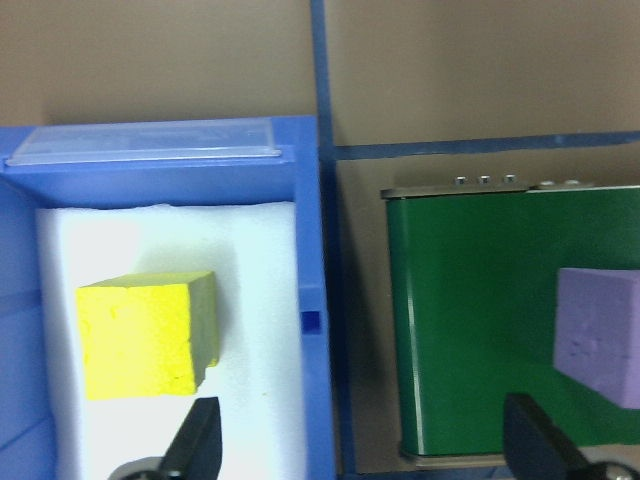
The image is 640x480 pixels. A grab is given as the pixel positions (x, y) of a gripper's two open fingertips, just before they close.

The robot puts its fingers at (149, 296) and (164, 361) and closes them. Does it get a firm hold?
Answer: No

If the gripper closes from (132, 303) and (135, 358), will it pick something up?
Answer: No

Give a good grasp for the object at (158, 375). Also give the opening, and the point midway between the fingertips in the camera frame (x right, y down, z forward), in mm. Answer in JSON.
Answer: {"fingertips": [[128, 258], [183, 399]], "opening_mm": 89, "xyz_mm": [-98, 51, 270]}

